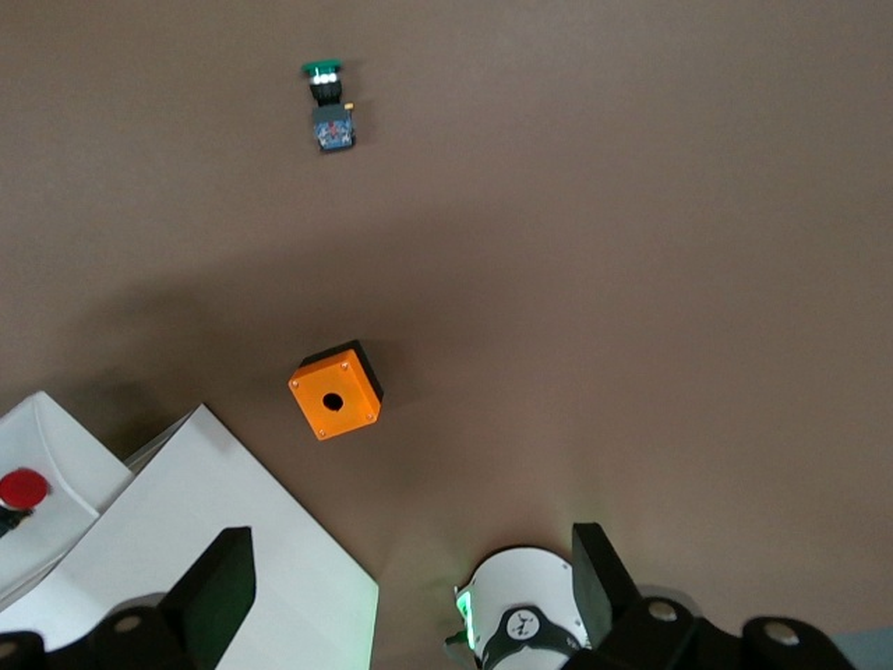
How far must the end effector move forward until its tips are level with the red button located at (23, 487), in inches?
10.6
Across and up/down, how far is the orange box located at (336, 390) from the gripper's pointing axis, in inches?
4.2 to the left, 1.8 down
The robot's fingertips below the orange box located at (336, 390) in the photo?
yes
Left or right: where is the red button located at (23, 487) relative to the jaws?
left
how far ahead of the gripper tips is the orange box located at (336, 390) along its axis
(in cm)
41.1
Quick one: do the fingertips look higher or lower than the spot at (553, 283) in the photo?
lower
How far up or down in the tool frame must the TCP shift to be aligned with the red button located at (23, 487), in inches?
3.7 down
